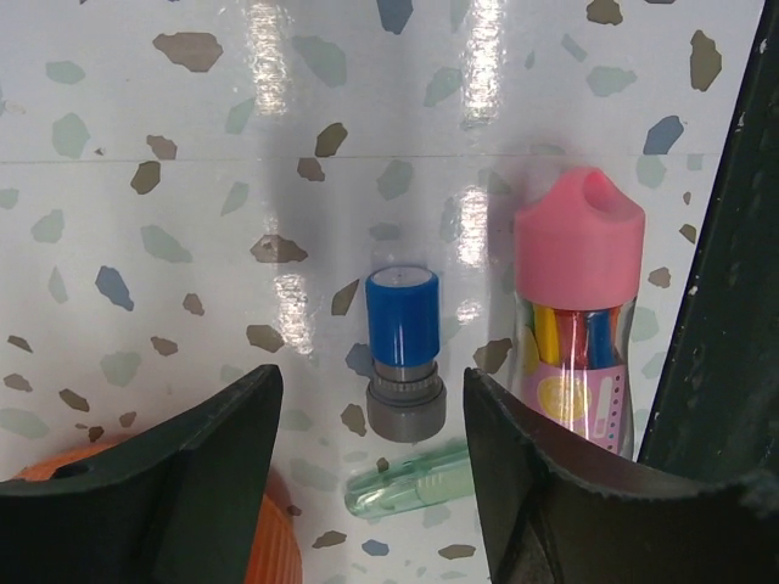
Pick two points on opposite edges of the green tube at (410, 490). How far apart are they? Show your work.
Real size: about 2.4 cm
Endpoints: (402, 461), (415, 508)
Size in pixels = sqrt((415 - 402)^2 + (508 - 461)^2) = 49 px
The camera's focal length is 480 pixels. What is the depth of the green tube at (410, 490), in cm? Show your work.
Distance from the camera = focal length * real size / size in pixels = 480 * 2.4 / 49 = 23.5 cm
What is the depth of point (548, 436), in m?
0.088
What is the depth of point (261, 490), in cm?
12.4
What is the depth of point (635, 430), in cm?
23.2
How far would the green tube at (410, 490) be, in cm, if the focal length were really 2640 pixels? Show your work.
Distance from the camera = focal length * real size / size in pixels = 2640 * 2.4 / 49 = 129.3 cm
